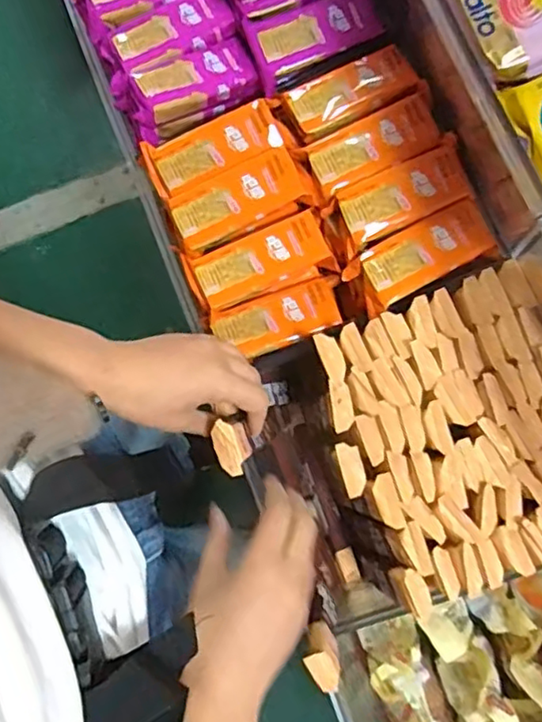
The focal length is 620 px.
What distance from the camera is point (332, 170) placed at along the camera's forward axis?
0.528 m

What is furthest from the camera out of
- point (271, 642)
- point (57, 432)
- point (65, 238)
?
point (65, 238)

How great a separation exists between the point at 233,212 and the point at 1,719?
0.392 m

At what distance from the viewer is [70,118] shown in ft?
4.408

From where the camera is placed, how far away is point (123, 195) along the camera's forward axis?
4.426ft

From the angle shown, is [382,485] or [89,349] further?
[382,485]

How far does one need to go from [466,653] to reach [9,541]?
480 mm

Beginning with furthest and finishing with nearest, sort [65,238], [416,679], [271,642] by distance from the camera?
[65,238] → [416,679] → [271,642]

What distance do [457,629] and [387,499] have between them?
223mm

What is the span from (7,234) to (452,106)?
1121mm

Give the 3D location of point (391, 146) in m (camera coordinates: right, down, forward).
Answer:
(0.105, -0.187, 0.529)

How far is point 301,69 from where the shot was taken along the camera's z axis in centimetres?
54.8

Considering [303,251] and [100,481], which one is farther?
[303,251]

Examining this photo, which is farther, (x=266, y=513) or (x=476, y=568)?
(x=476, y=568)

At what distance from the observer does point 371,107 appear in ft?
1.750

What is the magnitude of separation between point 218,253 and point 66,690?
0.345m

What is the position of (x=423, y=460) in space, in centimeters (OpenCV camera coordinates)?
(12.3, 8.0, 51.2)

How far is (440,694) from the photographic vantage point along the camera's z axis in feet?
2.155

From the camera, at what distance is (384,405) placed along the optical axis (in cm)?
51.5

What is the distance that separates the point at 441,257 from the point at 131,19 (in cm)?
36.4

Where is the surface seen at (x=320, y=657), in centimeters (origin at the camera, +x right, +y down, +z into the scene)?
(3.7, 22.3, 49.1)

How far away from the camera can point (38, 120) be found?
1.361m

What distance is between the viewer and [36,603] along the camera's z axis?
0.318 metres
